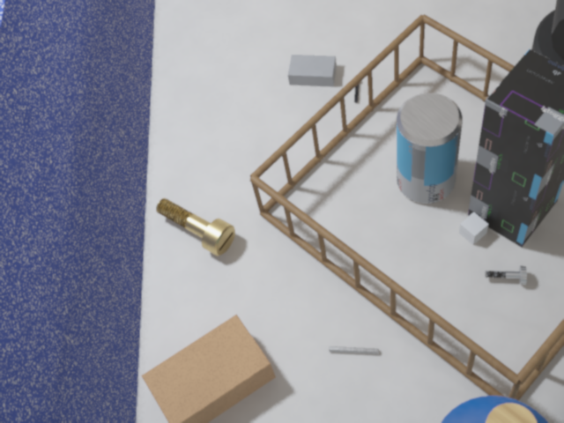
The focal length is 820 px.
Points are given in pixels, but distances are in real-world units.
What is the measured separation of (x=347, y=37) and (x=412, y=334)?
0.41m

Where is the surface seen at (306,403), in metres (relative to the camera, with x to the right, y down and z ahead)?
(0.024, 0.192, 0.823)

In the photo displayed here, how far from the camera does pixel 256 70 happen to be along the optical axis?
1045 millimetres

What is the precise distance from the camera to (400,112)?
83.7cm

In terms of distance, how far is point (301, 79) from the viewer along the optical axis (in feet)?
3.32

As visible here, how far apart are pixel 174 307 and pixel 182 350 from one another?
8.1 cm

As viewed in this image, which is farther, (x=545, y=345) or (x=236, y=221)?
(x=236, y=221)

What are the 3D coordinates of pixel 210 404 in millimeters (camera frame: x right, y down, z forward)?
(-69, 185, 792)

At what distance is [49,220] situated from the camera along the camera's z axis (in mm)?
879

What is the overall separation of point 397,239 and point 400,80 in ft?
0.70

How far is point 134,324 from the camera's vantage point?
116.9cm

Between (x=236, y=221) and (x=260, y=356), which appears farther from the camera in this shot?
(x=236, y=221)

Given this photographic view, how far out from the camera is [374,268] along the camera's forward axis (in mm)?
797

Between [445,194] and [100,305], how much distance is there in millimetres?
443

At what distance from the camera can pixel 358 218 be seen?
921 millimetres

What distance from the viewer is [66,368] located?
88.6 centimetres
